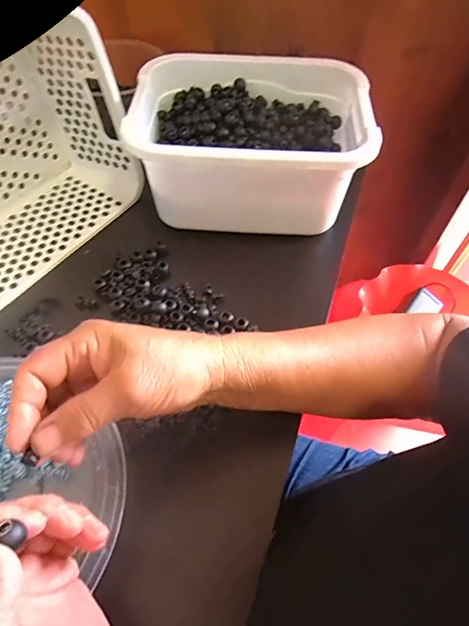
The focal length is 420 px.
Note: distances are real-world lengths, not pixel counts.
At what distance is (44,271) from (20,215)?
0.11 meters

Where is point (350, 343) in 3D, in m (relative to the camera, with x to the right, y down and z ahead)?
(0.089, 0.023, 0.317)

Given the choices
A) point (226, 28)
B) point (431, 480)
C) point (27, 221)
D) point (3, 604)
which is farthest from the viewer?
point (226, 28)

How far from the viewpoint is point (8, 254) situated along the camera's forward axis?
474 mm

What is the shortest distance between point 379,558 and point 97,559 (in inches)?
9.99

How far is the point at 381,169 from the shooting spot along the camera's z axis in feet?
2.76

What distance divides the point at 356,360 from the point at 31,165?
1.488 ft

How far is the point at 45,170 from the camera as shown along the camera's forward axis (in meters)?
0.53

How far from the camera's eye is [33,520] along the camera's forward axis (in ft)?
0.70

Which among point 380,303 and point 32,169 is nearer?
point 32,169

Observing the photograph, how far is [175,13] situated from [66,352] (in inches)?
24.75

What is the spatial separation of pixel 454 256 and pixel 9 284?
80.6cm

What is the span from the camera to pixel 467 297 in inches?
28.65

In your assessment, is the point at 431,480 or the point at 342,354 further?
the point at 431,480

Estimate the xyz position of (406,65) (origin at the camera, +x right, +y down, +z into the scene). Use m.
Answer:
(0.279, -0.401, 0.674)

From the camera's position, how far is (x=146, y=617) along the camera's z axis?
300mm

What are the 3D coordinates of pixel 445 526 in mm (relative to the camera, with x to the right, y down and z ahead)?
(188, 189, 369)

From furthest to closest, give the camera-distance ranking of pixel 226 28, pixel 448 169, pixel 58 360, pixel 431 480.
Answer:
pixel 448 169, pixel 226 28, pixel 431 480, pixel 58 360

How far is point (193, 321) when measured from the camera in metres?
0.42

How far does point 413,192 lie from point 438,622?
0.71 metres

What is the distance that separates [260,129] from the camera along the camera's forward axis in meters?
0.48

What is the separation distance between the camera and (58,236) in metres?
0.49

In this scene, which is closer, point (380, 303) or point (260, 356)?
point (260, 356)
